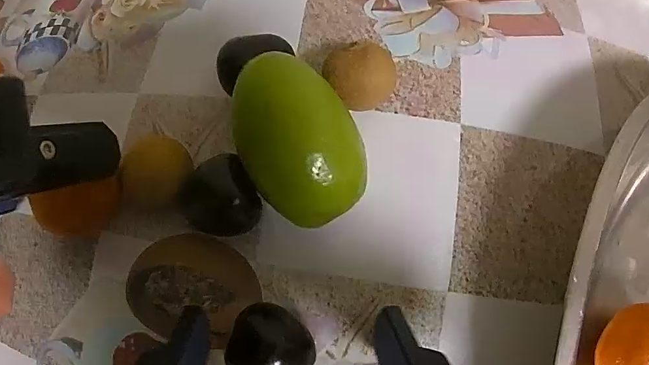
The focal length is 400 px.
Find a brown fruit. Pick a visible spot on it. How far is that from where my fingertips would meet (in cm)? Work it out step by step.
Where the fingertips would meet: at (291, 323), depth ≈ 12.9 cm
Brown fruit: at (361, 71), depth ≈ 12.7 cm
Ahead = object depth - fingertip depth = 12.7 - 12.9 = -0.2 cm
Right of the fingertips ≈ 2.3 cm
Down from the fingertips ≈ -8.4 cm
Total distance = √(ahead² + right² + down²) = √((-0.2)² + 2.3² + (-8.4)²) = 8.7 cm
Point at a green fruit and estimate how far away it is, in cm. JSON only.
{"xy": [299, 145], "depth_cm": 11.0}
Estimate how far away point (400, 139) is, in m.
0.14
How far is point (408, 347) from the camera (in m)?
0.09
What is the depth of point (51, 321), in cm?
14.5
